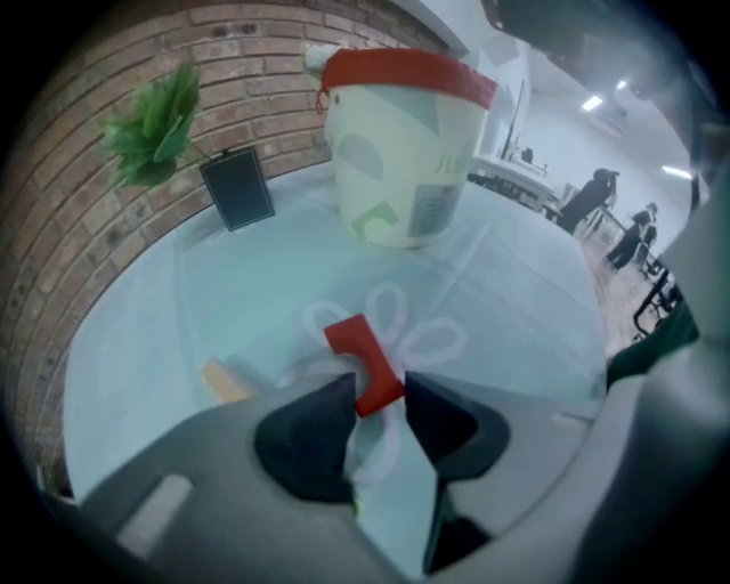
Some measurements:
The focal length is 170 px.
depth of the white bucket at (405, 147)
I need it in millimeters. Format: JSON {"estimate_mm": 128}
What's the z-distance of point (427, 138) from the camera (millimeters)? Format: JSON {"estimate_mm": 120}
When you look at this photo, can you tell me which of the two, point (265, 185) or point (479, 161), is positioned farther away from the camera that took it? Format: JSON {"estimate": "point (479, 161)"}
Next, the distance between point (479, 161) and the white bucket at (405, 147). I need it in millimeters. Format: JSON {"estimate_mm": 1258}
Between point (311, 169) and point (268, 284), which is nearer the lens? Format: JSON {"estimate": "point (268, 284)"}
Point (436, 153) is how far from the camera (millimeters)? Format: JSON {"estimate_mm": 131}
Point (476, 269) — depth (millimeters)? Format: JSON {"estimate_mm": 201}
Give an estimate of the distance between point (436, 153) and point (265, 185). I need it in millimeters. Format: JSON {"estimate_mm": 267}
